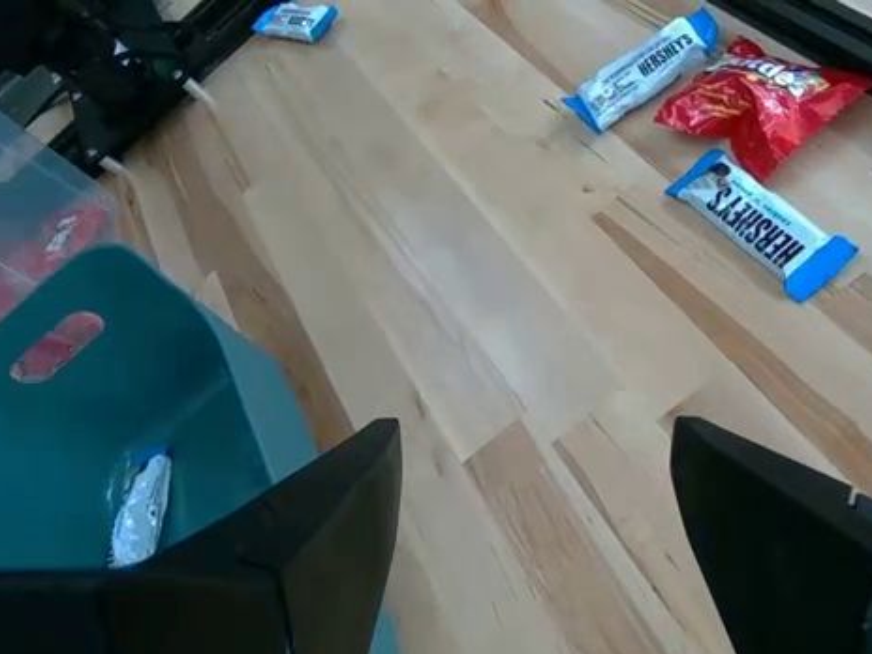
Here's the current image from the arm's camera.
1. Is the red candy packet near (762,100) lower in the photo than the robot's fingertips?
no
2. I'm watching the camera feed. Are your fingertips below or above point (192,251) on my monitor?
below
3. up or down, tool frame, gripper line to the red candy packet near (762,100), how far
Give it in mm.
up: 60 mm
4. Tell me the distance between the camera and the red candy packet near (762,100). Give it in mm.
around 298 mm
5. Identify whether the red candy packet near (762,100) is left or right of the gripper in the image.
right
